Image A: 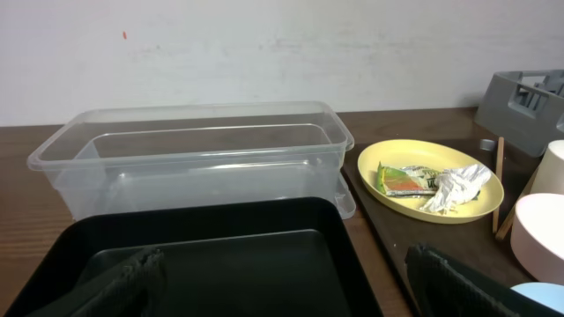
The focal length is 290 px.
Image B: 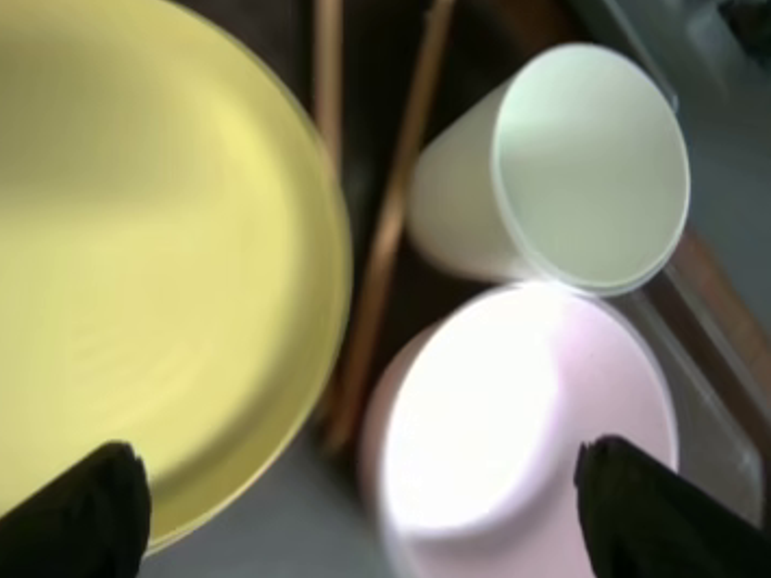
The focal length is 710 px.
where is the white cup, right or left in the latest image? right
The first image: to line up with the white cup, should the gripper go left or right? right
